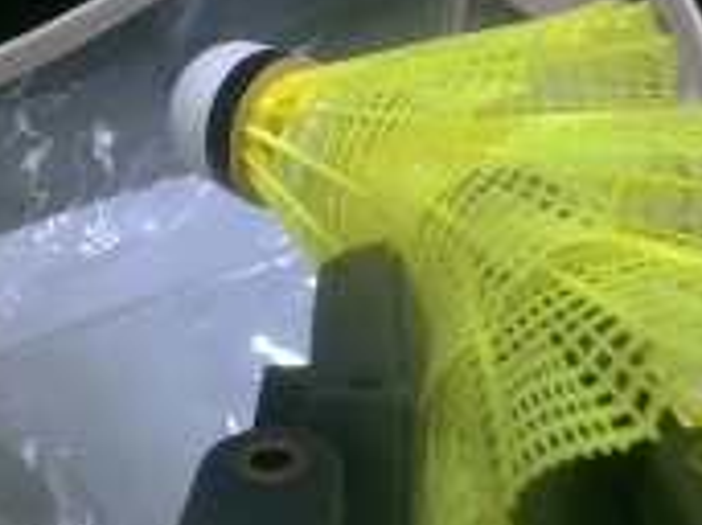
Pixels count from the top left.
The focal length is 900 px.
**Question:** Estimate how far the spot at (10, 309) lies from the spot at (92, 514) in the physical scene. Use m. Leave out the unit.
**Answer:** 0.119

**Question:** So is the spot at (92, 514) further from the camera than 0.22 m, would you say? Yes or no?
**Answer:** Yes.

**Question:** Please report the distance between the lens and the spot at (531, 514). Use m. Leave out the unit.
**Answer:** 0.074

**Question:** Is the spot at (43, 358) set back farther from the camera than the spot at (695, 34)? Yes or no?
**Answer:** Yes.

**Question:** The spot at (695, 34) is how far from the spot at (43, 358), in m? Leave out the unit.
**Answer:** 0.307

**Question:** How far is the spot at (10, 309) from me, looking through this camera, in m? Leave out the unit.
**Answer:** 0.421

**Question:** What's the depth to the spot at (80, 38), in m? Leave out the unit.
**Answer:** 0.237

